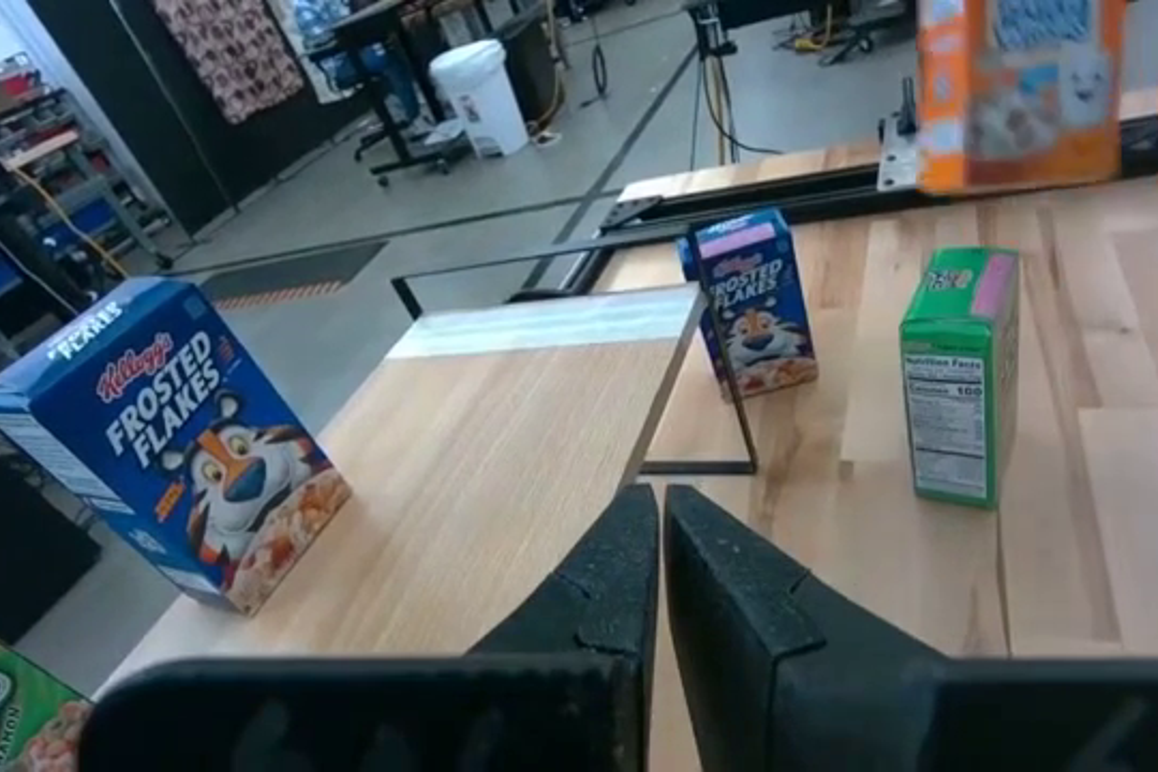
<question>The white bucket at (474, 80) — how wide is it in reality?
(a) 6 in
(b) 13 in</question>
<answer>(b) 13 in</answer>
